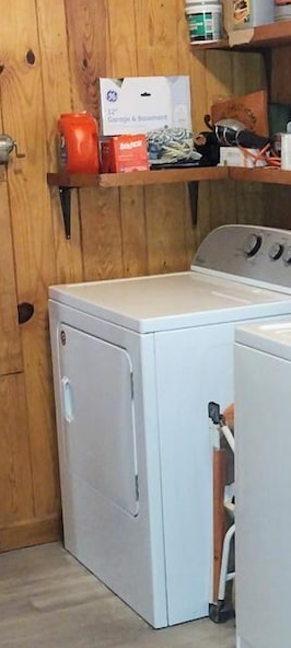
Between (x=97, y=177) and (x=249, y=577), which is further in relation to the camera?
(x=97, y=177)

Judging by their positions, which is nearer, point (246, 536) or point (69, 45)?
point (246, 536)

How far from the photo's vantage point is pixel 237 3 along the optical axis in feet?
11.5

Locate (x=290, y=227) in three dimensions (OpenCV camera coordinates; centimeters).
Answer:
(49, -33, 389)

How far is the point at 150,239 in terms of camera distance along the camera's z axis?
3860 millimetres

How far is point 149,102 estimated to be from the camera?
3.76m

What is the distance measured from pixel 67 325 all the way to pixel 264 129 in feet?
2.95

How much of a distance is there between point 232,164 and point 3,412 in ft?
3.52

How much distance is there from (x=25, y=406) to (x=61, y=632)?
33.8 inches

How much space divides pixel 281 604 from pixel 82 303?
3.80 feet

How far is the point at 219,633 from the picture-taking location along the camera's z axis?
3.06 metres

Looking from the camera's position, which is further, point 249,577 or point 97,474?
point 97,474

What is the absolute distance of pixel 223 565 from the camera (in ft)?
10.1

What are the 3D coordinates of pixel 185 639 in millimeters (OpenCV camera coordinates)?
(105, 841, 3024)

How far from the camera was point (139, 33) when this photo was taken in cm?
375

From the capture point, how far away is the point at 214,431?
10.0ft

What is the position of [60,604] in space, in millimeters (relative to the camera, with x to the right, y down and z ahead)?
(-245, 811, 3307)

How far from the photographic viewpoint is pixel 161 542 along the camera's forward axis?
10.0ft

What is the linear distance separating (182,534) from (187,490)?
12 centimetres

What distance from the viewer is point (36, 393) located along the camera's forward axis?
3.75 meters

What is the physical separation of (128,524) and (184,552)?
0.19 m
